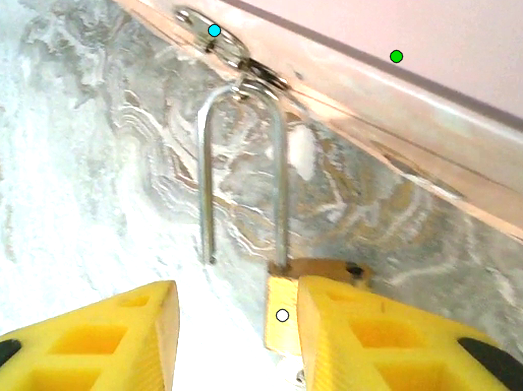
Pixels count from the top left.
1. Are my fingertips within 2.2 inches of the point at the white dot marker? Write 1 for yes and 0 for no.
1
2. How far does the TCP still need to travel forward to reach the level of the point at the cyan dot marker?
Close to 0.7 inches.
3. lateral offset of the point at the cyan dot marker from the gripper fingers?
Close to 0.2 inches to the left.
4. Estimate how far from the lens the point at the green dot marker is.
It's roughly 2.2 inches from the lens.
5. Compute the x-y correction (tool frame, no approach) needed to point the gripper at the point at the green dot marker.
Translate 0.8 inches to the right and 2.4 inches up.
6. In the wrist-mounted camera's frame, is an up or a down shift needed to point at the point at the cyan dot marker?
Needs to go up.
